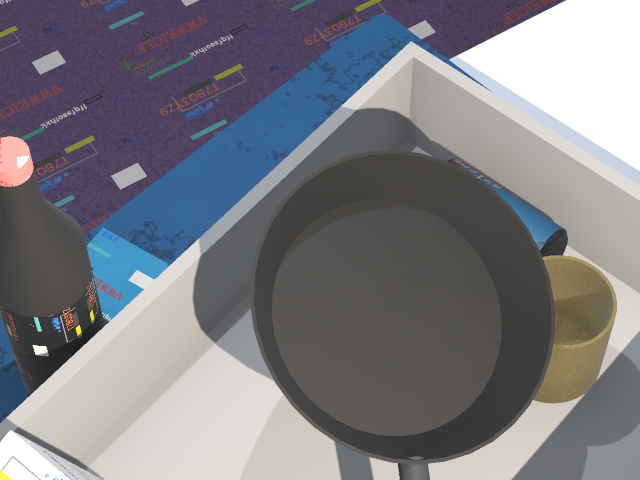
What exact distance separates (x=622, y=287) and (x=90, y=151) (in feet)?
4.221

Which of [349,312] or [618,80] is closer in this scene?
[349,312]

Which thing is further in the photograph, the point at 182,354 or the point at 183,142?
the point at 183,142

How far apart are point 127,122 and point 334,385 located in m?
1.388

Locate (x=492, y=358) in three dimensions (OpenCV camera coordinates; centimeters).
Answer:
(13.4, 9.2, 123.6)

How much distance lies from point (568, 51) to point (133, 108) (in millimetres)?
1142

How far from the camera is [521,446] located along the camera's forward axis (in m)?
1.284

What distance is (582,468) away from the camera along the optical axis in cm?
127.3

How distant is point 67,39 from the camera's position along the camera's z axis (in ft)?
8.560

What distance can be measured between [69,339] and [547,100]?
526mm

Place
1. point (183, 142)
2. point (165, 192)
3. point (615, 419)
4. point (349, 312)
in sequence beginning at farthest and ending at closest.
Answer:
point (183, 142)
point (165, 192)
point (615, 419)
point (349, 312)

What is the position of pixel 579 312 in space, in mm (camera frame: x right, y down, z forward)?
(216, 60, 1328)

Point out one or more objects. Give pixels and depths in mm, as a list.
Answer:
- pan (402, 308): 1226 mm

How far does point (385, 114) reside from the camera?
54.38 inches

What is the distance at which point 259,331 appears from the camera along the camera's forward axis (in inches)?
45.21

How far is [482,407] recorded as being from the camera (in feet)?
3.974

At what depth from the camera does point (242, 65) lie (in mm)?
2576

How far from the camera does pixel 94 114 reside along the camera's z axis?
8.275 ft
